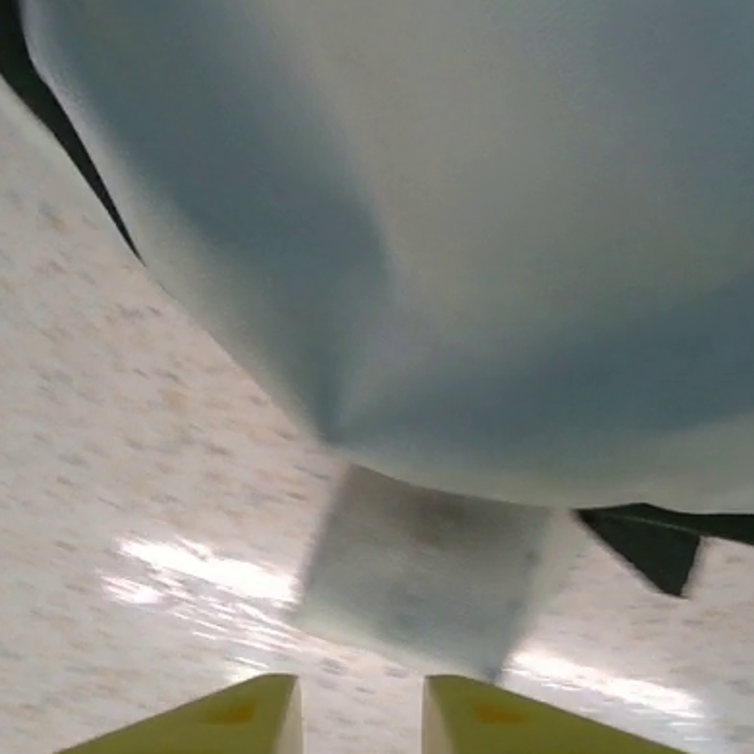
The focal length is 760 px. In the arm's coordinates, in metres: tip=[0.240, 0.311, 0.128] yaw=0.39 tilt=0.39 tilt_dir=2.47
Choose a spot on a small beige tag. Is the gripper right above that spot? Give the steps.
Small beige tag: pixel (422, 575)
Where the gripper would land: (422, 560)
Error right in the image ≈ 0.000 m
Error up in the image ≈ -0.003 m
Image right, in the arm's axes = (cos(yaw), sin(yaw)) = (cos(0.39), sin(0.39)) = (0.925, 0.380)
Image up, in the arm's axes = (-sin(yaw), cos(yaw)) = (-0.380, 0.925)
Move = error right · image right + error up · image up = 0.000 · (0.925, 0.380) + (-0.003) · (-0.380, 0.925) = (0.001, -0.003) m
New position = tip + move = (0.240, 0.311) + (0.001, -0.003) = (0.241, 0.308) m
Length of the move = √(0.001² + (-0.003)²) = 0.003 m
Lined up (within 0.02 m)? 0.003 < 0.02, so yes
